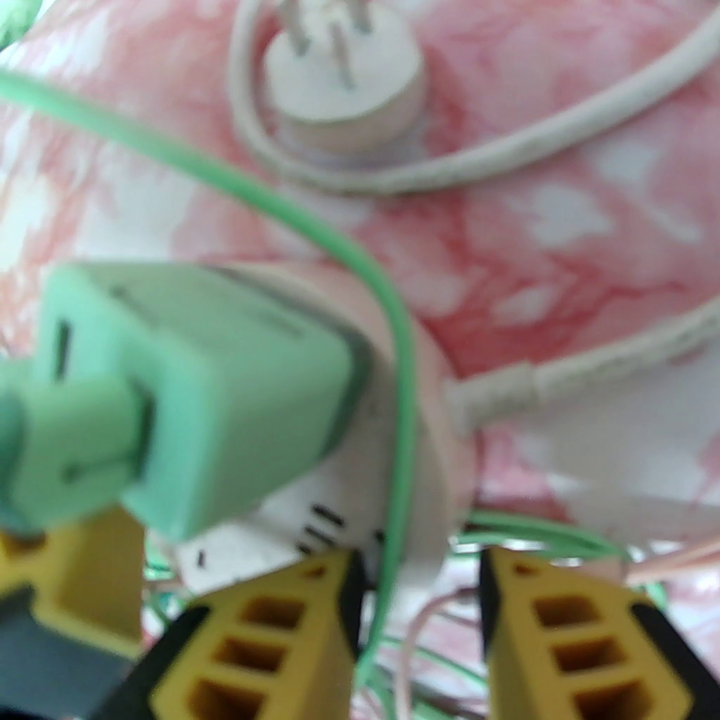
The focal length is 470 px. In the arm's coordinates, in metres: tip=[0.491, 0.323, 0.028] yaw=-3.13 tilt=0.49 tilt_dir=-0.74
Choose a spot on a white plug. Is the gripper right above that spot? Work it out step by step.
White plug: at (345, 66)
Where the gripper would land: (434, 570)
Offset right in the image ≈ -0.018 m
Offset up in the image ≈ 0.104 m
Image right, in the arm's axes = (cos(yaw), sin(yaw)) = (cos(-3.13), sin(-3.13)) = (-1.000, -0.012)
Image up, in the arm's axes = (-sin(yaw), cos(yaw)) = (0.012, -1.000)
Move = offset right * image right + offset up * image up = -0.018 * (-1.000, -0.012) + 0.104 * (0.012, -1.000) = (0.019, -0.104) m
Target = tip + move = (0.491, 0.323) + (0.019, -0.104) = (0.510, 0.219) m
Length of the move = sqrt(0.019^2 + (-0.104)^2) = 0.106 m
Lined up (within 0.02 m)? 0.106 >= 0.02, so no
